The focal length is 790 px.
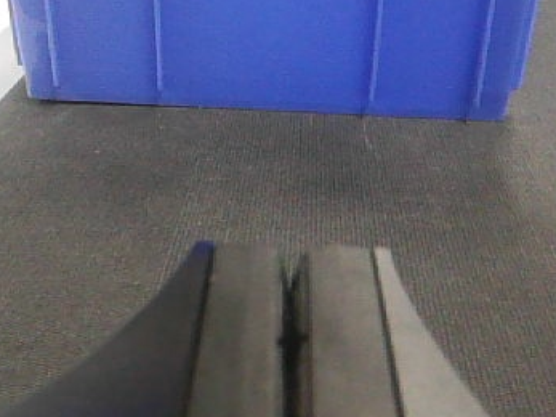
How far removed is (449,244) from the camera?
0.38 m

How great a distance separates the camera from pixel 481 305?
34.0cm

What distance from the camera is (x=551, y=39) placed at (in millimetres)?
666

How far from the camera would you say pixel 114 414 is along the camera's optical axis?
7.5cm

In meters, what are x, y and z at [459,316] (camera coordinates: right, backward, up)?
(0.075, -0.333, -0.044)

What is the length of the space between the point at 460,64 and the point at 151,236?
229 millimetres

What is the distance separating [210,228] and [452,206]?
127 millimetres

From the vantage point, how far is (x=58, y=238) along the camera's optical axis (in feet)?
1.21

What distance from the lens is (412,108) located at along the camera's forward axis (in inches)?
19.75

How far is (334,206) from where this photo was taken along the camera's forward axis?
0.41 m

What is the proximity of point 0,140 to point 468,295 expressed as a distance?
27.6 centimetres

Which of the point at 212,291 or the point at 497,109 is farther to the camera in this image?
the point at 497,109

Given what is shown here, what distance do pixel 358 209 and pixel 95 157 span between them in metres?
0.15

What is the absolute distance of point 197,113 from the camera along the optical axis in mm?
498

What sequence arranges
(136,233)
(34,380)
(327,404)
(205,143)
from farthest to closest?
(205,143) > (136,233) > (34,380) > (327,404)

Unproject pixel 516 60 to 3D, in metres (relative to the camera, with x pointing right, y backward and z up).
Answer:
(0.148, -0.485, 0.092)

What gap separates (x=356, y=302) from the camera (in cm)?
10.0

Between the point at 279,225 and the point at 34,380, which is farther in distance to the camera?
the point at 279,225

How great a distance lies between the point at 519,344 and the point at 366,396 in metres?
0.25

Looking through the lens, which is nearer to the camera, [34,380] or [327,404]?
[327,404]

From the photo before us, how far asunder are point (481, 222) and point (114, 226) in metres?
0.18

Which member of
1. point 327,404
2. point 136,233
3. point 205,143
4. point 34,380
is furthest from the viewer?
point 205,143

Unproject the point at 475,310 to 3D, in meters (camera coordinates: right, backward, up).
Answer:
(0.082, -0.337, -0.042)
